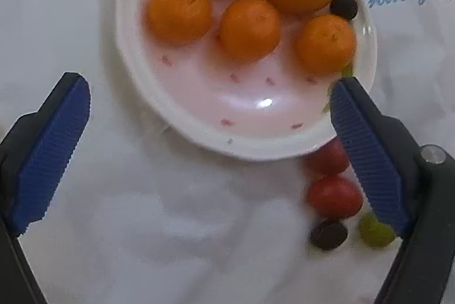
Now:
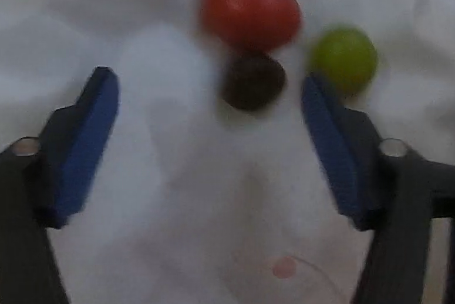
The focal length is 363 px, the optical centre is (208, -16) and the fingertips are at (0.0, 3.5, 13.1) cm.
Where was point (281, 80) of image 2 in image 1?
[345, 235]
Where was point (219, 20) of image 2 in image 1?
[315, 199]
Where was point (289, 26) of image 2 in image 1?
[355, 207]
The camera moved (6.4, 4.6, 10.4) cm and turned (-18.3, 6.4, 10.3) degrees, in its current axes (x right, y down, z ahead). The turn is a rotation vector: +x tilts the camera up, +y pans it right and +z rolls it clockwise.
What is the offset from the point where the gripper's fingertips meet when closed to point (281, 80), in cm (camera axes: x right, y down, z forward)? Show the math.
In image 1: (345, 235)
Lens distortion: too large to triangulate
Depth by eye ≈ 14.3 cm
Right of the camera ≈ 3.0 cm
Down from the camera ≈ 4.0 cm
Offset = (right, down, depth) − fingertips = (3.0, 4.0, 14.3) − (0.0, 3.5, 13.1) = (3.0, 0.5, 1.2) cm
If I closed now, would that point be between the fingertips? maybe
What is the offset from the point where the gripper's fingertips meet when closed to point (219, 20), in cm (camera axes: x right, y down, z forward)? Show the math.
In image 1: (315, 199)
Lens distortion: too large to triangulate
Depth by eye ≈ 14.2 cm
Right of the camera = (x − centre x) × depth / focal length = (219 − 208) × 14.2 / 363 = 0.4 cm
Down from the camera = (y − centre y) × depth / focal length = (20 − (-16)) × 14.2 / 363 = 1.4 cm
Offset = (right, down, depth) − fingertips = (0.4, 1.4, 14.2) − (0.0, 3.5, 13.1) = (0.4, -2.1, 1.1) cm
If I closed now, would that point be between the fingertips? no
